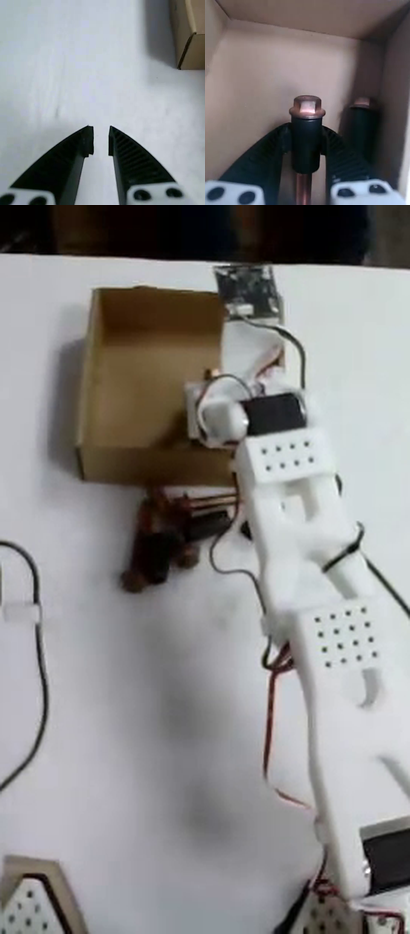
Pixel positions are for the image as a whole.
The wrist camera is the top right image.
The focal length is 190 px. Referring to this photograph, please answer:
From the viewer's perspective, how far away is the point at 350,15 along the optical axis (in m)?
0.16

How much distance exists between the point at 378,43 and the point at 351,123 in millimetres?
82

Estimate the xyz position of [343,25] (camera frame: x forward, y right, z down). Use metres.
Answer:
(0.171, 0.032, -0.068)

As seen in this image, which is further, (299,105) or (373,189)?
(299,105)

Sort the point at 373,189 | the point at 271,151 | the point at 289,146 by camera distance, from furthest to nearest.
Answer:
the point at 289,146
the point at 271,151
the point at 373,189

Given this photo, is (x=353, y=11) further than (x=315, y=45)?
No

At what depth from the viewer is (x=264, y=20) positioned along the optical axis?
0.620 feet

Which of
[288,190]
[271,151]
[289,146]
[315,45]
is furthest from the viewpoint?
[315,45]

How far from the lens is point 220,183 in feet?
0.26

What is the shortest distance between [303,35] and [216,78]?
90 millimetres

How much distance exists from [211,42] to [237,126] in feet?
0.26

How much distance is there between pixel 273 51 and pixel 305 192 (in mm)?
124

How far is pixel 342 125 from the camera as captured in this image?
0.16 metres

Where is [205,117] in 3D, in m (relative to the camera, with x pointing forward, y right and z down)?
(0.170, -0.088, 0.013)

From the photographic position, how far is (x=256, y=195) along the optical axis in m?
0.07

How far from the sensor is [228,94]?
174 mm

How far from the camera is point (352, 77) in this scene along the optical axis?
16.8cm

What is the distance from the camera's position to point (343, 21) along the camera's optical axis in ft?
0.54

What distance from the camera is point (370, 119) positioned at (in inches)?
5.60

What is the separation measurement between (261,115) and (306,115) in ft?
0.20

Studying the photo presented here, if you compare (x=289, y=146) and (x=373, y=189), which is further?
(x=289, y=146)

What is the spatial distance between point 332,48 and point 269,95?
0.07 m

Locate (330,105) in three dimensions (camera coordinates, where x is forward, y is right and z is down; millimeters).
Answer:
(163, 20, 3)
